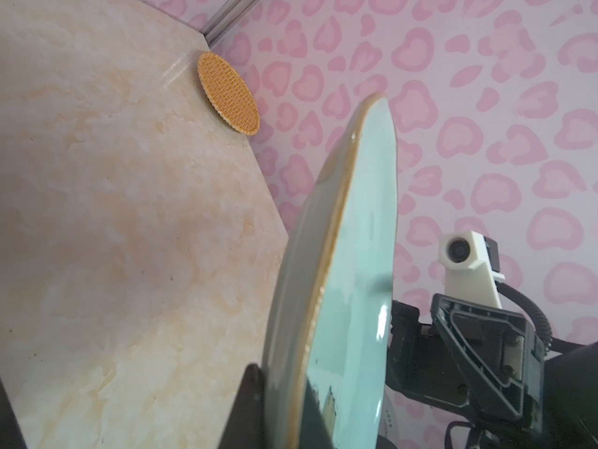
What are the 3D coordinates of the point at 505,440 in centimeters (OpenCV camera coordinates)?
(16.0, 15.7, 27.2)

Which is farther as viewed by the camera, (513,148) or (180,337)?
(513,148)

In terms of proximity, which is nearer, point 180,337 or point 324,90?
point 180,337

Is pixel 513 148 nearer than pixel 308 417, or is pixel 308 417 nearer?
pixel 308 417

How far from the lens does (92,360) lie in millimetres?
273

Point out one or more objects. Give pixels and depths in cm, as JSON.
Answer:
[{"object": "orange woven-look plate", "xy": [229, 101], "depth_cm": 63.6}]

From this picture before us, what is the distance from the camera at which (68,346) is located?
0.854 ft

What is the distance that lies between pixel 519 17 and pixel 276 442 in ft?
2.215

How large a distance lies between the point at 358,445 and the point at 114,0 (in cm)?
61.8

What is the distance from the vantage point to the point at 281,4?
2.143 feet

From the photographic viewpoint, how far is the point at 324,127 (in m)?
0.666

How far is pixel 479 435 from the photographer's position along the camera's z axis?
27.1 centimetres

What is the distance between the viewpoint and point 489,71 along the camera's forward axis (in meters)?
0.547

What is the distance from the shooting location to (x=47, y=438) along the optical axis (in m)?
0.231

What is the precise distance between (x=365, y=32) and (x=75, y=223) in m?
0.582

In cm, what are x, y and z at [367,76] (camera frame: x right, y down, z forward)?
(13.3, -27.3, 61.8)

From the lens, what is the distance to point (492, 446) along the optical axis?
28.2 centimetres

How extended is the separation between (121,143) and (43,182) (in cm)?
11.2
